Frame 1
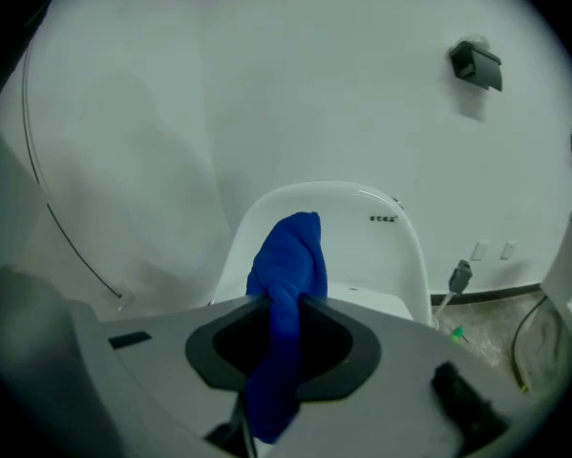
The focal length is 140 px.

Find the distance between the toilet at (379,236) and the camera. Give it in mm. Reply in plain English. Measured from the camera, the toilet at (379,236) is 239mm away.
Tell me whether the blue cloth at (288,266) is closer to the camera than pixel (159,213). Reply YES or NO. YES
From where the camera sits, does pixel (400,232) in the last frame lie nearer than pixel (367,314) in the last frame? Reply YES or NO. NO
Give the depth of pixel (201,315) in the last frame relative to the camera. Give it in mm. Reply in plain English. As far as I can tell, pixel (201,315) in the last frame is 64mm from the camera.
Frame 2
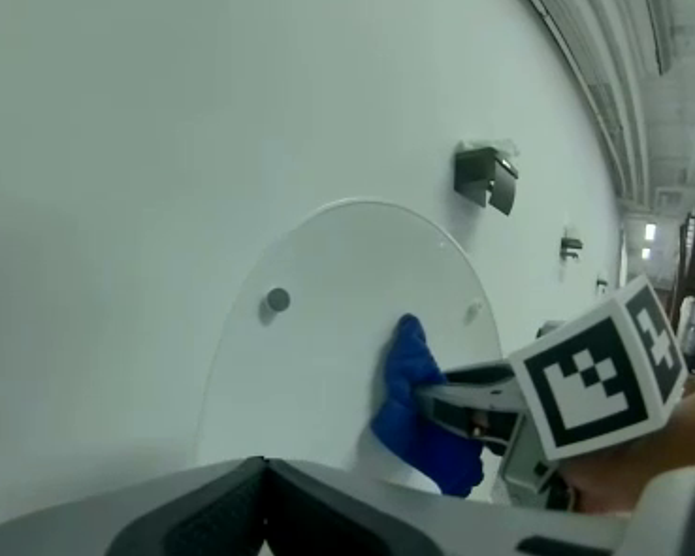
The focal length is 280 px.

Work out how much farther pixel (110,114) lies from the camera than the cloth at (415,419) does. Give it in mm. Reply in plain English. Along the viewing axis, pixel (110,114) lies beyond the cloth at (415,419) by 38mm.
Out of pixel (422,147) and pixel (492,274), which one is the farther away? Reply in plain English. Measured from the camera, the farther of pixel (422,147) and pixel (492,274) is pixel (492,274).
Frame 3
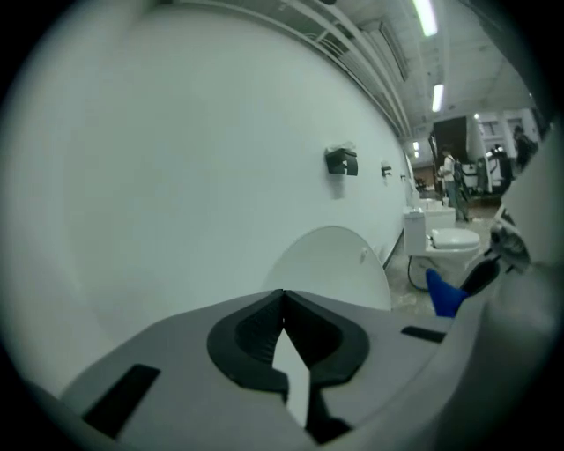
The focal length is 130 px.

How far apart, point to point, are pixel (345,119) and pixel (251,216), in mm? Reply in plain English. The distance from pixel (345,119) to pixel (251,216) is 1086mm.
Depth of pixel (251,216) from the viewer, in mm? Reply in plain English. From the viewpoint of this photo, pixel (251,216) is 424mm away.
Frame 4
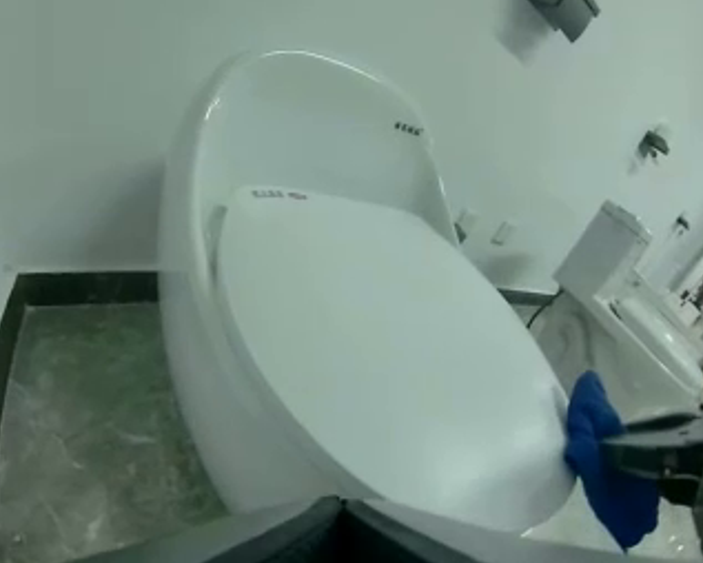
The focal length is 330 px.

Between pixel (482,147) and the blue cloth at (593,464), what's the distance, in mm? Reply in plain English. Pixel (482,147) and the blue cloth at (593,464) are 937mm apart.
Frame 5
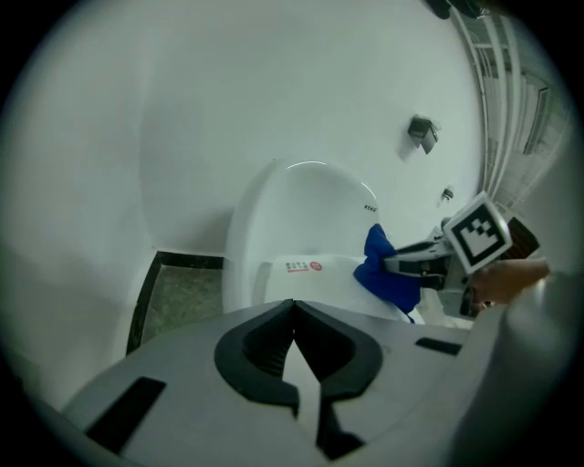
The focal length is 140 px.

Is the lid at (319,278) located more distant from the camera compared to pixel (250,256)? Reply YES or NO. YES
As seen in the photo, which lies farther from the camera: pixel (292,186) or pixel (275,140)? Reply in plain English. Between pixel (275,140) and pixel (292,186), the one that lies farther from the camera is pixel (275,140).
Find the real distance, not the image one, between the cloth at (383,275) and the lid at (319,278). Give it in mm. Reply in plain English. A string stretched from the cloth at (383,275) to the lid at (319,278) would measure 118mm.
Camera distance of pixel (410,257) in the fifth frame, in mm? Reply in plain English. From where the picture was taken, pixel (410,257) in the fifth frame is about 164mm away.
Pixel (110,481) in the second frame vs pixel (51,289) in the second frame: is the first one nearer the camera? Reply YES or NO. NO
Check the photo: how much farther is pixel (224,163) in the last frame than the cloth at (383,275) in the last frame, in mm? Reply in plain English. Along the viewing axis, pixel (224,163) in the last frame lies beyond the cloth at (383,275) in the last frame by 192mm.
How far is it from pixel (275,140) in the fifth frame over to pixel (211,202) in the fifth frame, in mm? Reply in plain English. The distance of pixel (275,140) in the fifth frame from pixel (211,202) in the fifth frame is about 318mm.
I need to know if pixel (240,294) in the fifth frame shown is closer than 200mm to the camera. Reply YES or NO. YES
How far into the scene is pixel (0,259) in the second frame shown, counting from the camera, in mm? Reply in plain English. The estimated depth of pixel (0,259) in the second frame shown from the camera is 199mm.
